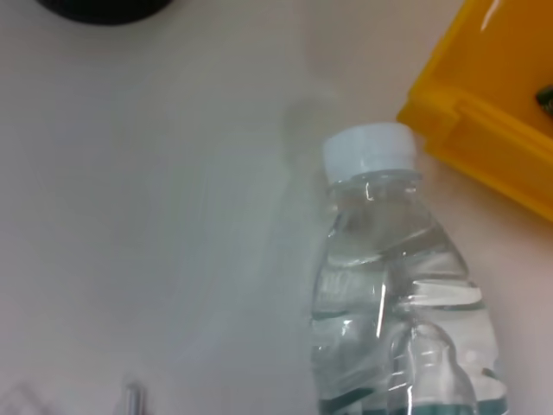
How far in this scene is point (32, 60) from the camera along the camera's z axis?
0.214 metres

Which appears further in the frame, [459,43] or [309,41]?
[309,41]

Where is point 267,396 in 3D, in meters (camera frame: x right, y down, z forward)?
(-0.006, 0.070, 0.195)

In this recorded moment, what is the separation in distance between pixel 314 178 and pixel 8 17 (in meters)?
0.142

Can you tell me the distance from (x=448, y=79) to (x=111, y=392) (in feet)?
0.527

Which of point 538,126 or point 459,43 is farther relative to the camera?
point 538,126

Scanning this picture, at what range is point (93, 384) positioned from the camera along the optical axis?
192 mm

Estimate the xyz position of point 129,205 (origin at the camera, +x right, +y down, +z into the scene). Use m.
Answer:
(-0.060, -0.001, 0.205)

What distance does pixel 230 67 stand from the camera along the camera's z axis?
21.9 cm

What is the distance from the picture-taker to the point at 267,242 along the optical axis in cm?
20.6

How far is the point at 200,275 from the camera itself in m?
0.202

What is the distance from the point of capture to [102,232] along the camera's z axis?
7.97 inches

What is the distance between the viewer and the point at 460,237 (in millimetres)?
212

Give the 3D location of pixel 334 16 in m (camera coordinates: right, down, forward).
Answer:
(0.023, -0.083, 0.226)

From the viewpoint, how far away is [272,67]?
0.722ft

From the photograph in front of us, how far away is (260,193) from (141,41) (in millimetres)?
81

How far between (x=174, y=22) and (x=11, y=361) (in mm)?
147

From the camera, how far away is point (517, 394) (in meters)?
0.201

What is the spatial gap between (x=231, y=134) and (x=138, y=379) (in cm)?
10.0

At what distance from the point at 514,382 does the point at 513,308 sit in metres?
0.028
